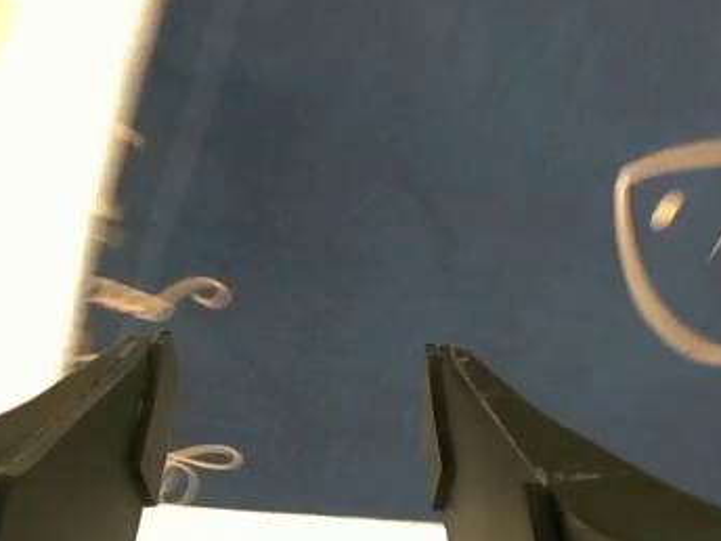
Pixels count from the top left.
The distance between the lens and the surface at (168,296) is 305 millimetres.
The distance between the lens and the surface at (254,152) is 297 millimetres.
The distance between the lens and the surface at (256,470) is 345 millimetres.
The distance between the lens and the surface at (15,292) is 286 millimetres.
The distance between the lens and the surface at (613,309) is 383 millimetres.
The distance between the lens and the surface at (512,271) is 355 millimetres.
